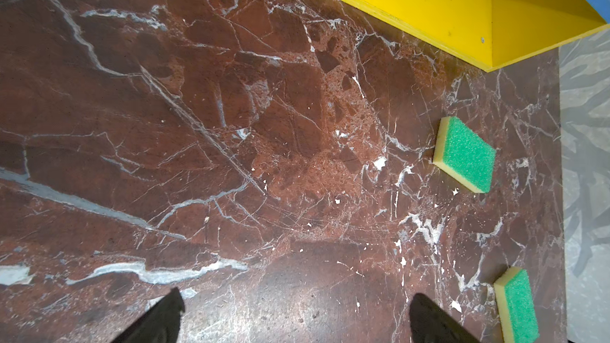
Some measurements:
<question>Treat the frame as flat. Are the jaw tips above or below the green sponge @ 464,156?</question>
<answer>Below</answer>
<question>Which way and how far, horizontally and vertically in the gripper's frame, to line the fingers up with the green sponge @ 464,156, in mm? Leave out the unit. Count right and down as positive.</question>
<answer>(245, 43)</answer>
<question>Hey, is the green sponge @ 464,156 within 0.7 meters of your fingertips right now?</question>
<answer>Yes</answer>
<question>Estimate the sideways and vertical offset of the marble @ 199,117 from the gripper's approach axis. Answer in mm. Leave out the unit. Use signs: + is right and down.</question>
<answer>(-81, -37)</answer>
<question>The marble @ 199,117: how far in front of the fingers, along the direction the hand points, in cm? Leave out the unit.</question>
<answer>13.8</answer>
